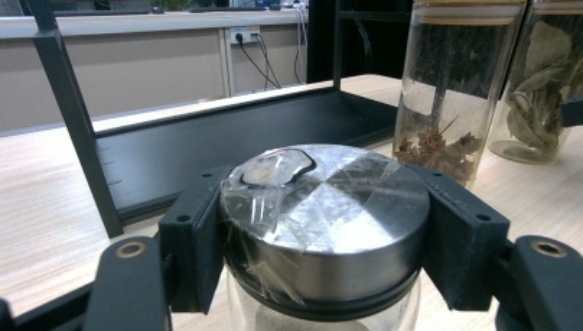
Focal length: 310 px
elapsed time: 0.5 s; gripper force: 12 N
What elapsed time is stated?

The stated elapsed time is 0.5 s.

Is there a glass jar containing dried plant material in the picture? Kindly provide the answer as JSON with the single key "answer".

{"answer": "yes"}

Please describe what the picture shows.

The picture shows a black two-fingered gripper positioned around a round metallic lid on a clear container, with a black rack and glass jars of dried plant material on a light wooden table behind it.

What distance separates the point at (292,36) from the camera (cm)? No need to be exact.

Roughly 182 cm.

